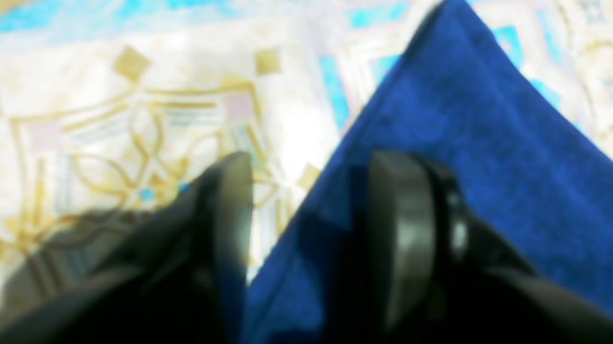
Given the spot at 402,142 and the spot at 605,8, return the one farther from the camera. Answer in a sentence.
Of the spot at 402,142 and the spot at 605,8, the one with the larger depth is the spot at 605,8.
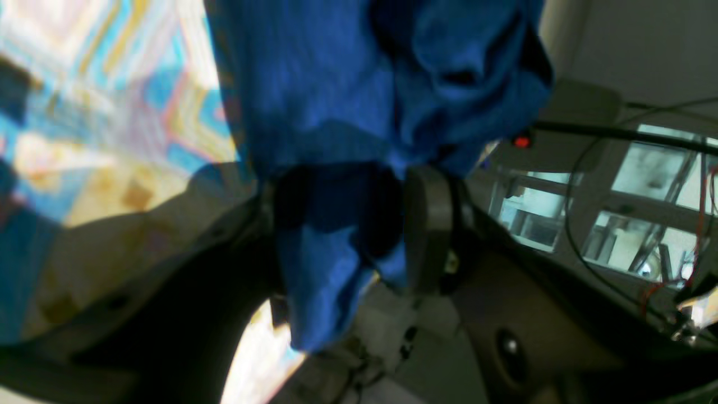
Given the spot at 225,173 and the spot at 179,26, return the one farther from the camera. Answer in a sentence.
Of the spot at 225,173 and the spot at 179,26, the one with the larger depth is the spot at 225,173.
